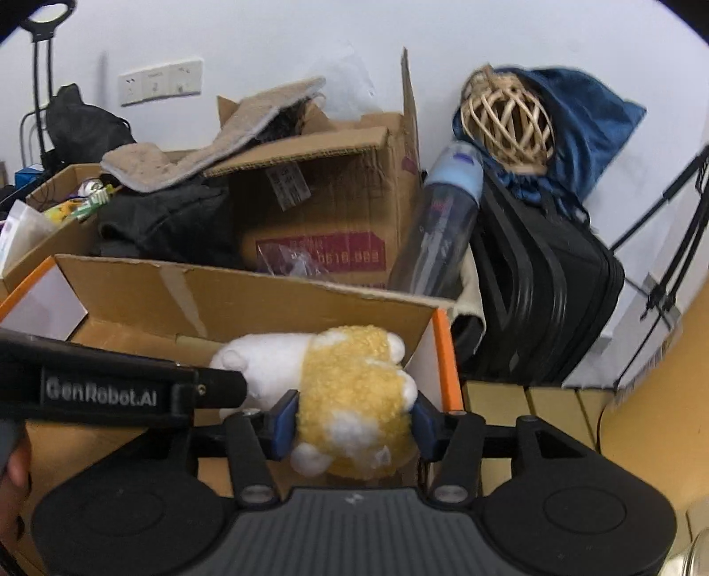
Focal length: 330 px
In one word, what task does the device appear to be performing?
Grasping
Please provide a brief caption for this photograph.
Gripper handling a plush toy
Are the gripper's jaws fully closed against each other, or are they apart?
The jaws are apart, with a soft object between them.
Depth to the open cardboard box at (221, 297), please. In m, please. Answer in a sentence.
It's 0.211 m away.
